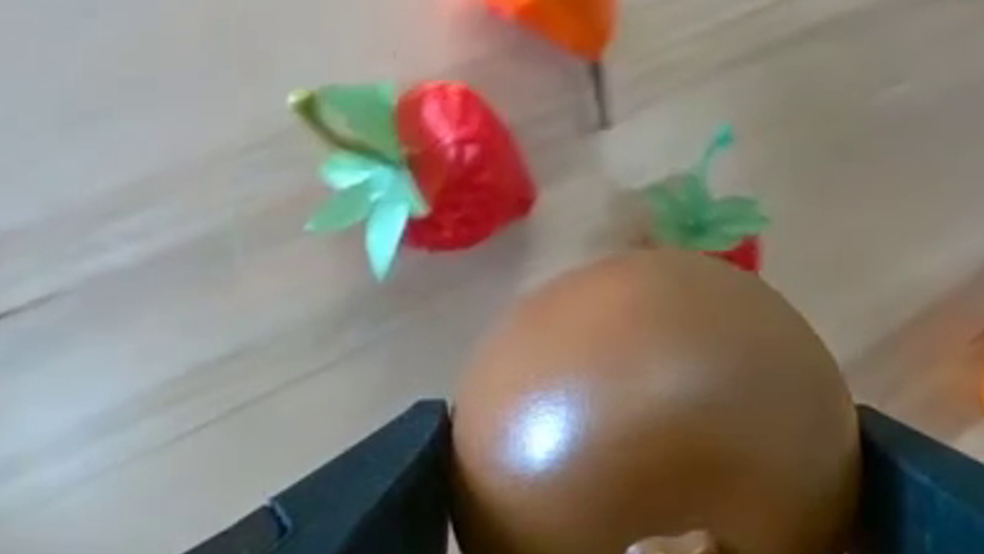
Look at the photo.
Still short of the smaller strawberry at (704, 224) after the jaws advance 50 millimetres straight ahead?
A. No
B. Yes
B. Yes
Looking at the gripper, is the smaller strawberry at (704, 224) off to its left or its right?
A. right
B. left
A. right
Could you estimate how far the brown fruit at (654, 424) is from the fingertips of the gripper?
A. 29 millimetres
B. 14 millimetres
A. 29 millimetres
